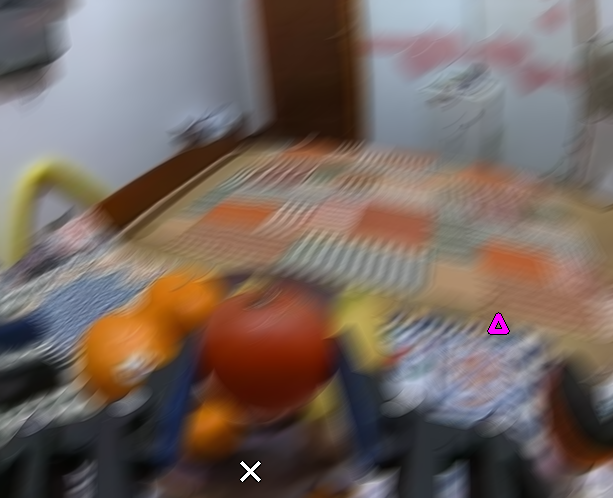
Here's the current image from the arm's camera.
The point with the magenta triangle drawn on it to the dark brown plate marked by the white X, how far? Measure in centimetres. Roughly 50.2 centimetres.
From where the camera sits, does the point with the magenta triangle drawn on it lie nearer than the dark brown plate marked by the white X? No.
